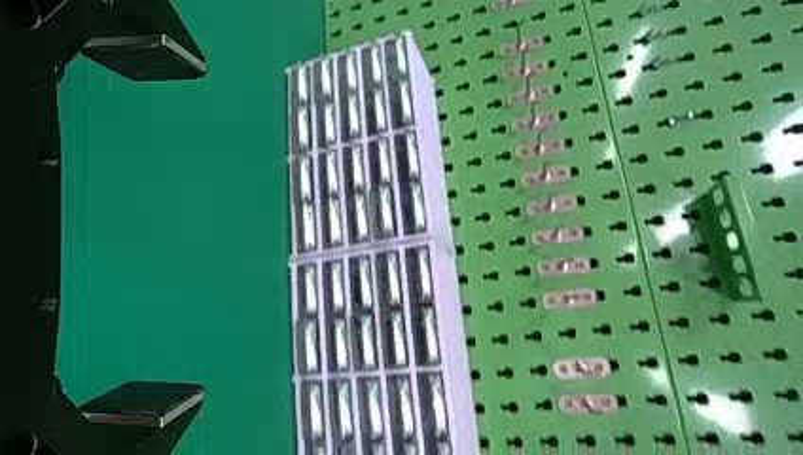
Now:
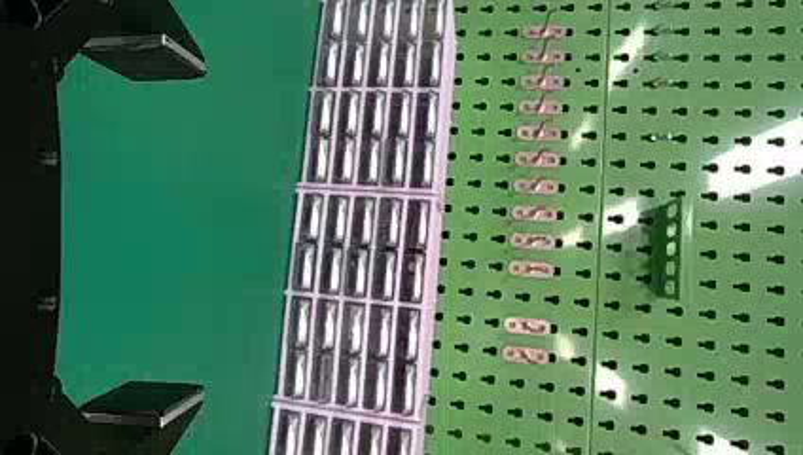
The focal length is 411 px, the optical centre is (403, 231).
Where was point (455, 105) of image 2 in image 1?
[445, 141]
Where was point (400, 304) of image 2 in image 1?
[418, 369]
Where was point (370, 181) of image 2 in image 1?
[361, 238]
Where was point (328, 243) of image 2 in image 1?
[329, 315]
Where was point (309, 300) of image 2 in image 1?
[319, 383]
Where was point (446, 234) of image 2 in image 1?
[463, 278]
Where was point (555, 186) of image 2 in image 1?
[573, 201]
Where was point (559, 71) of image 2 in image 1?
[545, 80]
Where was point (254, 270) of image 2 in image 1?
[246, 360]
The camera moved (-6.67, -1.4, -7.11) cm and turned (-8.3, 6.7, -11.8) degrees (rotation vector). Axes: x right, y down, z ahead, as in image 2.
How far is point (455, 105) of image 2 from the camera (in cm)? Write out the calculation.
Same point in image 1: (445, 141)
Lens distortion: small
With the camera's turn undone = (445, 141) rotated by (8.3, -6.7, 11.8) degrees = (422, 84)
Parallax in x = 422 − 455 = -33 px
Pixels from centre = 422 − 403 = 19 px
Depth = (focal length × move right − pixels from centre × move ahead) ÷ parallax = (411 × (-6.67) − 19 × (-7.11)) ÷ (-33) = (-2741.37 − (-135.09)) ÷ (-33) = -2606.28 ÷ (-33) = 79.0 cm
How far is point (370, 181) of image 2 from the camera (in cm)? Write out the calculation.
Same point in image 1: (361, 238)
Lens distortion: small
With the camera's turn undone = (361, 238) rotated by (8.3, -6.7, 11.8) degrees = (317, 164)
Parallax in x = 317 − 370 = -53 px
Pixels from centre = 317 − 403 = -86 px
Depth = (focal length × move right − pixels from centre × move ahead) ÷ parallax = (411 × (-6.67) − (-86) × (-7.11)) ÷ (-53) = (-2741.37 − 611.46) ÷ (-53) = -3352.83 ÷ (-53) = 63.3 cm
